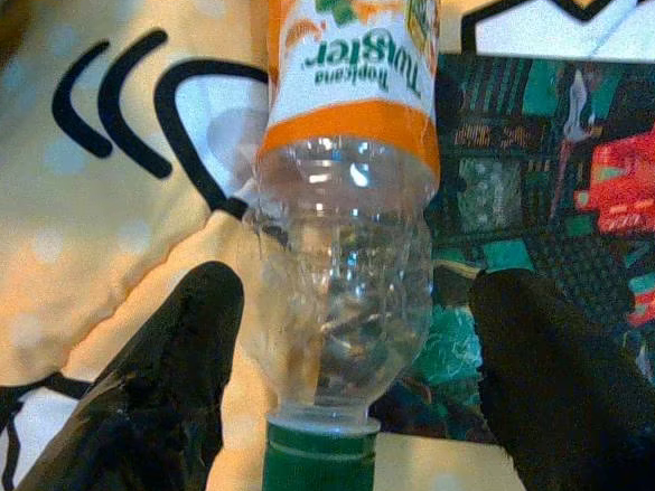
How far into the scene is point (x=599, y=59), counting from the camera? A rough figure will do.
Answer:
6 in
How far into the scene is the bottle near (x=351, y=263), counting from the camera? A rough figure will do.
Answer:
4 in
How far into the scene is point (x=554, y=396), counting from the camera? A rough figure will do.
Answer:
3 in
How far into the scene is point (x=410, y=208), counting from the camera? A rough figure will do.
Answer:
5 in
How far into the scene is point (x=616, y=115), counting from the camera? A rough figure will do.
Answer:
6 in
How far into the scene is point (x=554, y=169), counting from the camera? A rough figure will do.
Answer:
6 in
